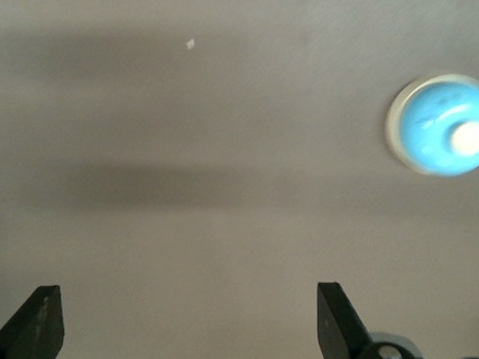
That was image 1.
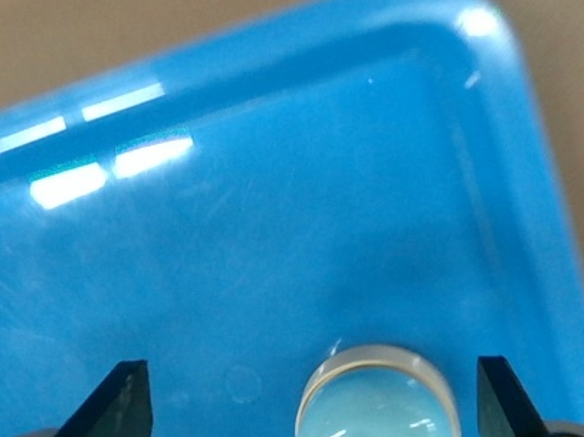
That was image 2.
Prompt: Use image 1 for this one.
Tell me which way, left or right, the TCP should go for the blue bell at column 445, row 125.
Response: right

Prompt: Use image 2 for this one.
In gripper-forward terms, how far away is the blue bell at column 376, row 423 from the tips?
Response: 2.7 cm

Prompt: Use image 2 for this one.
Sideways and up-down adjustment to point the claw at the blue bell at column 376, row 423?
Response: 2.0 cm right, 3.4 cm down

